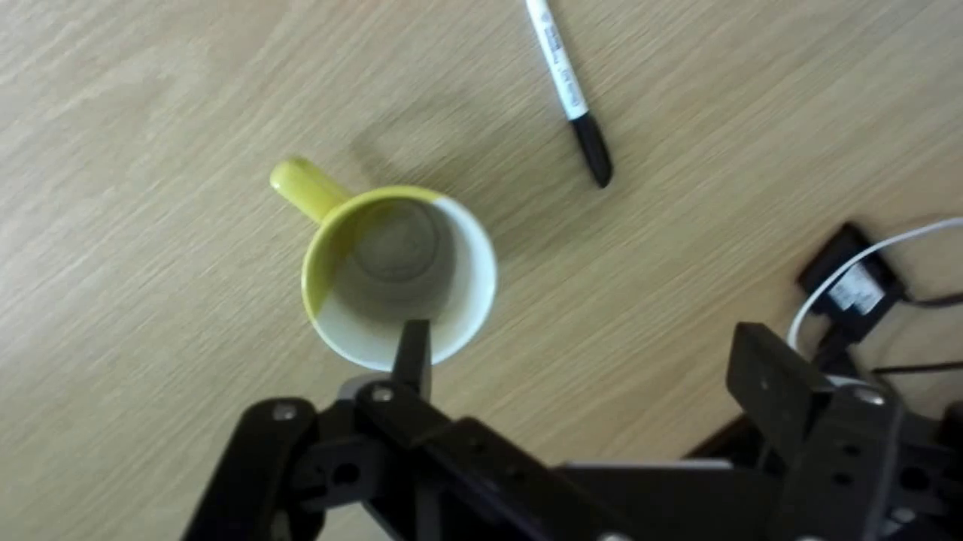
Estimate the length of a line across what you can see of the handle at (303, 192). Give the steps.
Physical span ≈ 2.3 cm
Opposite edges: (294, 204), (321, 171)
Span in pixels = √((321 − 294)² + (204 − 171)²) = 43 px
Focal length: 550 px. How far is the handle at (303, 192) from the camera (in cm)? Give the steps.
Depth = focal length × physical span ÷ span in pixels = 550 × 2.3 ÷ 43 = 29.4 cm
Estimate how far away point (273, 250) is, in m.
0.365
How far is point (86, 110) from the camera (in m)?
0.317
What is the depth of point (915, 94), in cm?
41.2
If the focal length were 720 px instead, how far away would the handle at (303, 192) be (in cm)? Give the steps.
Depth = focal length × physical span ÷ span in pixels = 720 × 2.3 ÷ 43 = 38.5 cm
